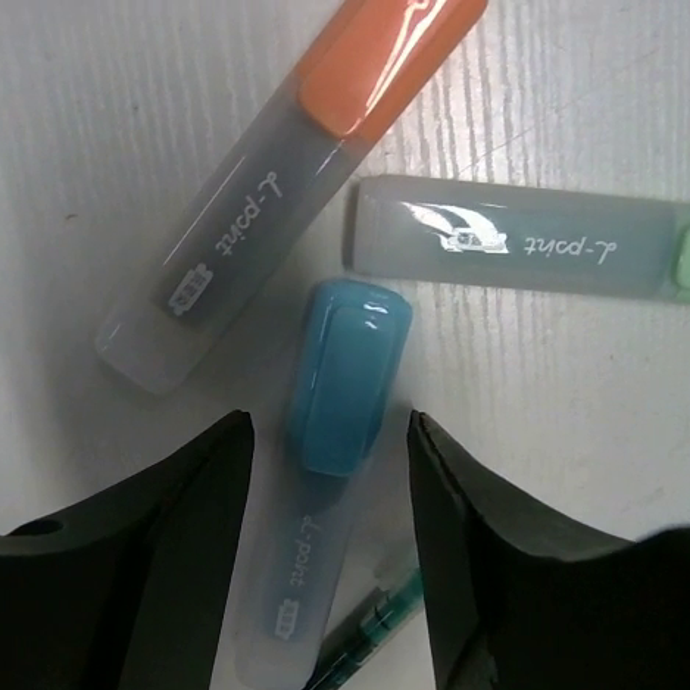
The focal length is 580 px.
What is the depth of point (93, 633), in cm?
6.0
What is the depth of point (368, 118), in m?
0.120
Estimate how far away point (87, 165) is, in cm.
13.5
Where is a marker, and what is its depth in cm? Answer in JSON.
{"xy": [377, 52], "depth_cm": 11.6}
